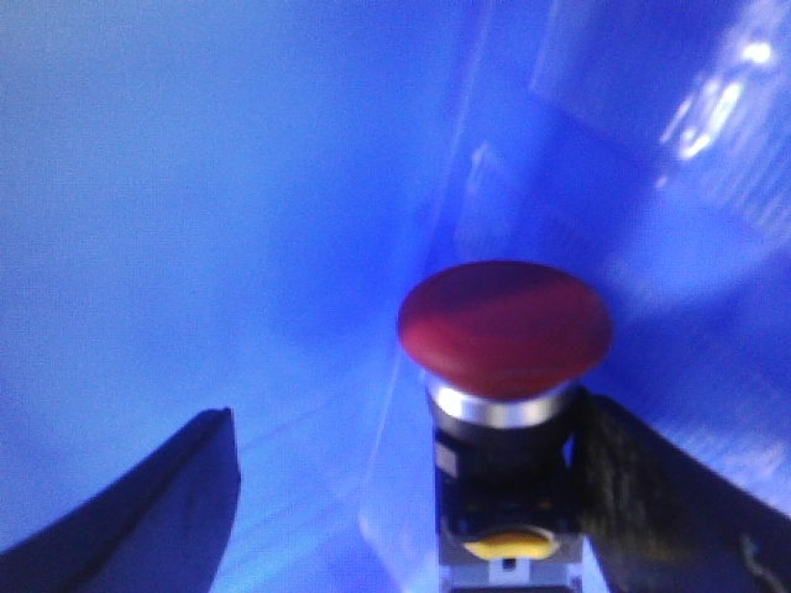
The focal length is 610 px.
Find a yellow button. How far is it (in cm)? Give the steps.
Position in the image: (534, 544)
Opposite edges: (464, 546), (557, 544)
Apparent size = √((557 - 464)² + (546 - 544)²) = 93 px
Actual size ≈ 1.6 cm
Depth = focal length × actual size / apparent size = 610 × 1.6 / 93 = 10.5 cm
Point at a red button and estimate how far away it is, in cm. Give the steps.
Position in the image: (507, 330)
Opposite edges: (398, 330), (611, 330)
Apparent size = 611 - 398 = 213 px
Actual size ≈ 3.7 cm
Depth = focal length × actual size / apparent size = 610 × 3.7 / 213 = 10.6 cm
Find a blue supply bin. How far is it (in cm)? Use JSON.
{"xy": [235, 179], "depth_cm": 10.7}
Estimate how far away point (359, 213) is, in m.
0.133
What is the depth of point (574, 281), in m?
0.114
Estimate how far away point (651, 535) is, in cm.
8.6
